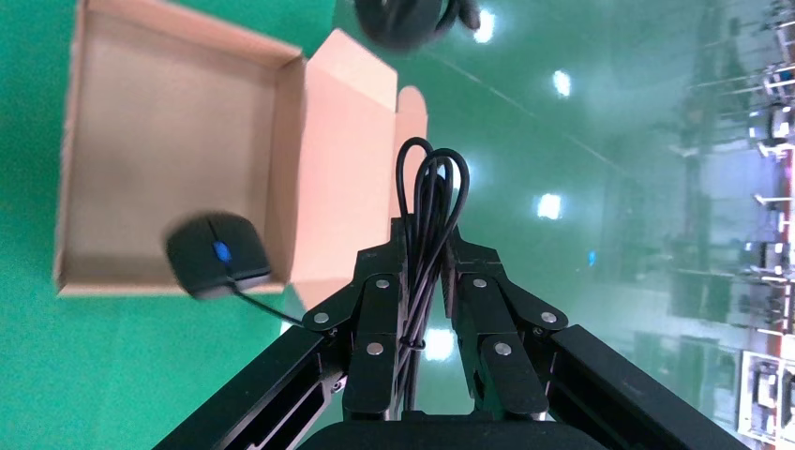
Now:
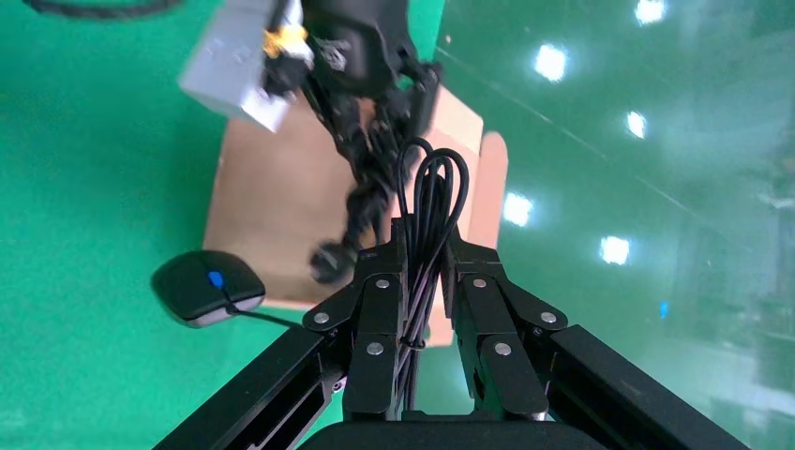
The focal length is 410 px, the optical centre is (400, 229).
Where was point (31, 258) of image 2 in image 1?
out of view
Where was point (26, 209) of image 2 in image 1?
out of view
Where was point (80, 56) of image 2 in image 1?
out of view
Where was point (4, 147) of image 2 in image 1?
out of view
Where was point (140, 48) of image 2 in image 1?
out of view
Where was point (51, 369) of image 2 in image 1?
out of view
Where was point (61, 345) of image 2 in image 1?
out of view
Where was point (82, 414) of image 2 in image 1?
out of view
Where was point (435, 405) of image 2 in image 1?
hidden
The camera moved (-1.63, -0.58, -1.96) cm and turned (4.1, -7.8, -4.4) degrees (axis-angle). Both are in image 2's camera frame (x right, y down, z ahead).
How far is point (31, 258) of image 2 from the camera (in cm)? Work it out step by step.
Same point in image 1: out of view, so can't triangulate
Depth by eye ≈ 32.7 cm
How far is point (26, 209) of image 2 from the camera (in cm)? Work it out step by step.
Same point in image 1: out of view, so can't triangulate
Depth by eye ≈ 32.6 cm
